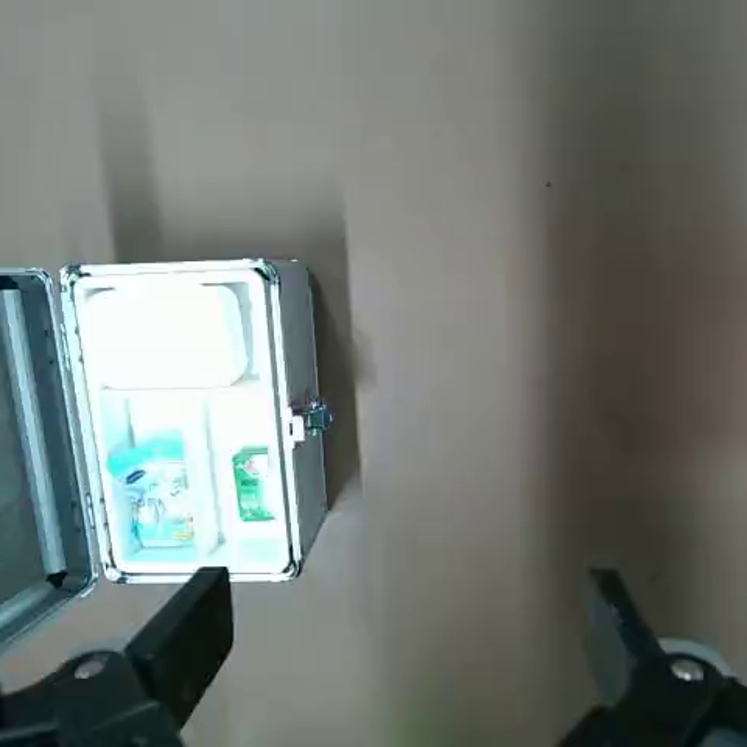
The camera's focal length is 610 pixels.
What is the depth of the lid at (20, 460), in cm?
43.7
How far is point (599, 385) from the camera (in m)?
0.567
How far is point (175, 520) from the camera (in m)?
0.499
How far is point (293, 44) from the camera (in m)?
0.515
